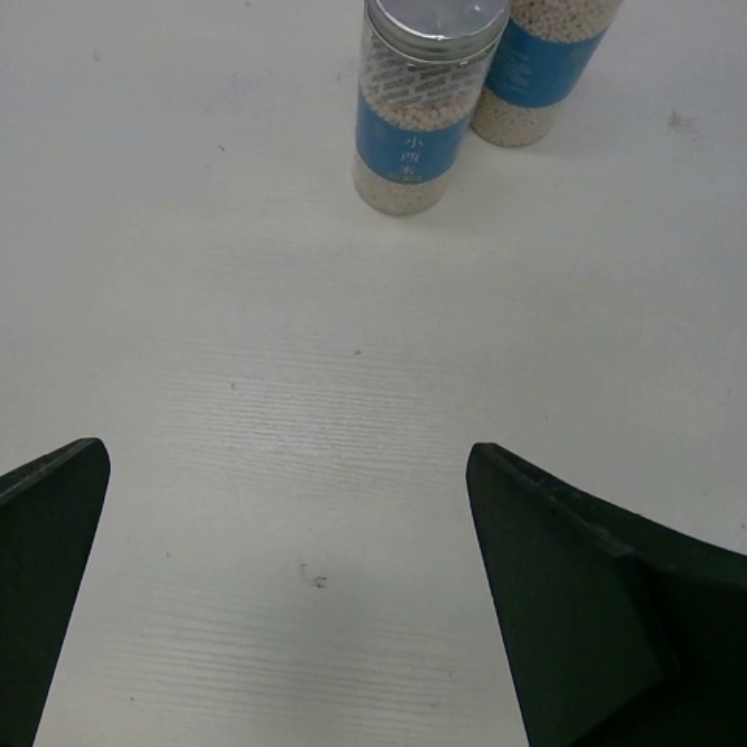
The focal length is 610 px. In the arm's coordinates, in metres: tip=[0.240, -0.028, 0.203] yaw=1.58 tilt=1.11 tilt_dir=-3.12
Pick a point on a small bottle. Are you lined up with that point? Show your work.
Small bottle: pixel (428, 53)
Spot straight below the gripper: (308, 492)
Error right in the picture ≈ 0.049 m
Error up in the picture ≈ 0.159 m
Picture right, in the arm's axes = (cos(yaw), sin(yaw)) = (cos(1.58), sin(1.58)) = (-0.009, 1.000)
Picture up, in the arm's axes = (-sin(yaw), cos(yaw)) = (-1.000, -0.009)
Move = error right * picture right + error up * picture up = 0.049 * (-0.009, 1.000) + 0.159 * (-1.000, -0.009) = (-0.159, 0.048) m
New position = tip + move = (0.240, -0.028) + (-0.159, 0.048) = (0.081, 0.020) m
Distance to move = sqrt((-0.159)^2 + 0.048^2) = 0.166 m
Lined up (within 0.02 m)? 0.166 >= 0.02, so no
